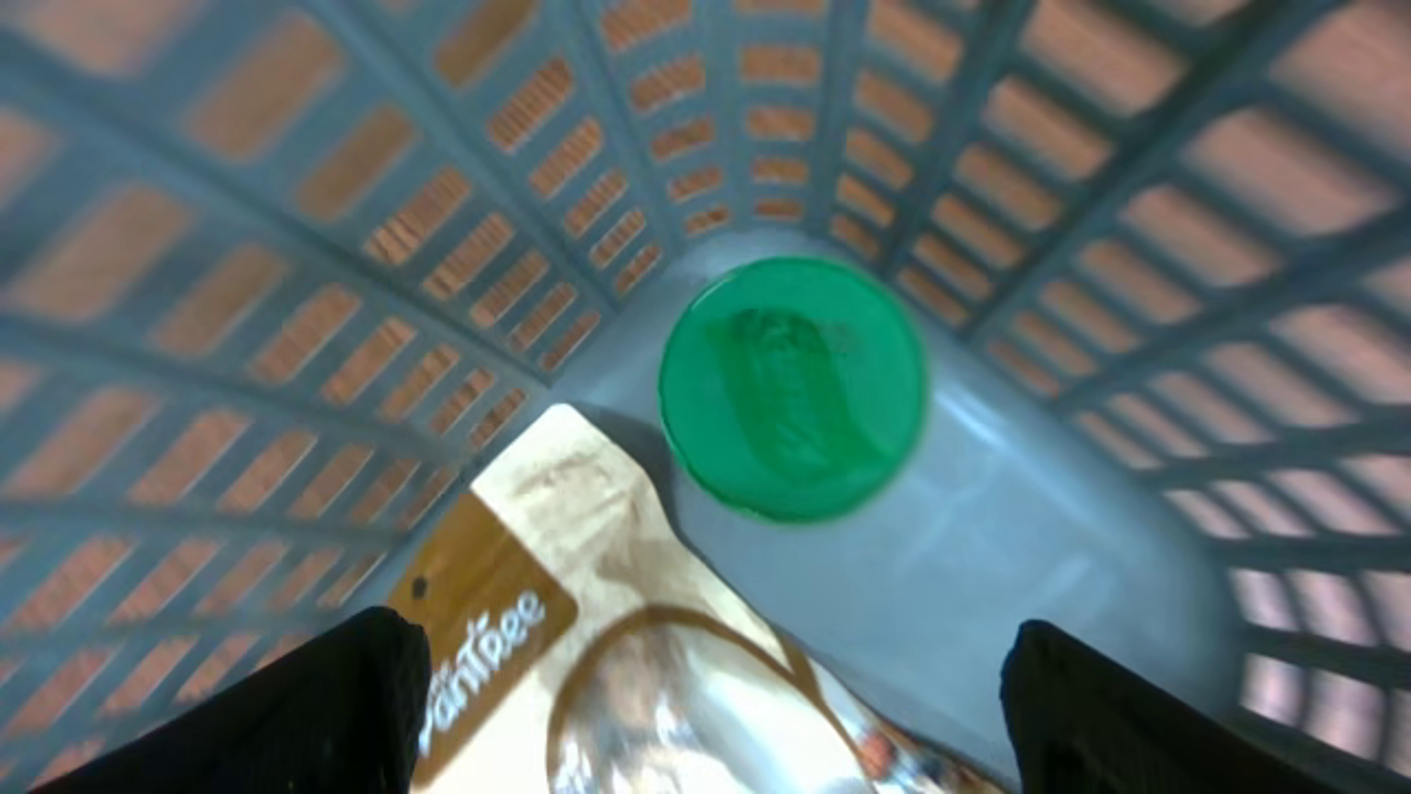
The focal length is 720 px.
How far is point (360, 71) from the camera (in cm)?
12.5
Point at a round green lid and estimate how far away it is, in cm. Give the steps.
Pixel: (790, 387)
Edges: (660, 390), (924, 390)
Size in the image = 924 - 660 = 264 px
Actual size ≈ 6.4 cm
Distance = focal length × actual size / size in the image = 720 × 6.4 / 264 = 17.5 cm
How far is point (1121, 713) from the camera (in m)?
0.070
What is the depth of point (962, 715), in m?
0.232
